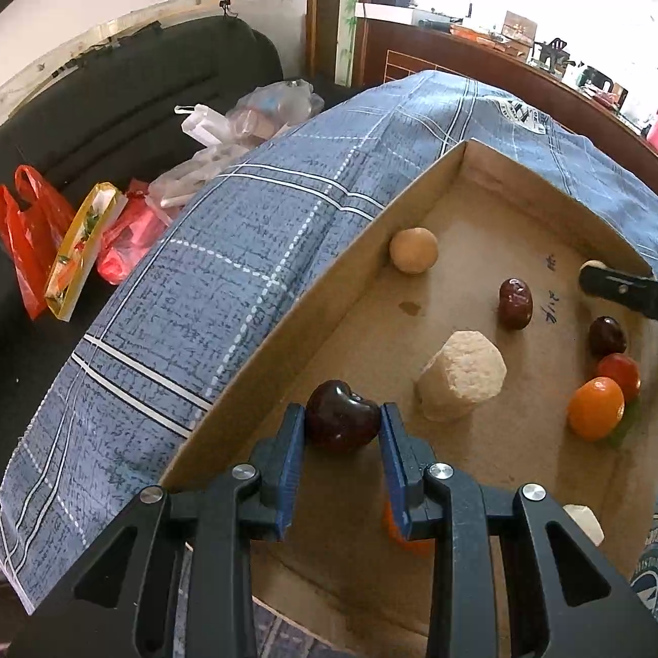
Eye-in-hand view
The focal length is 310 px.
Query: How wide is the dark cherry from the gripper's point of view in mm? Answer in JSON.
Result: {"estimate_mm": 29}
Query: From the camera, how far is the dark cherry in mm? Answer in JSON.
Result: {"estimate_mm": 112}
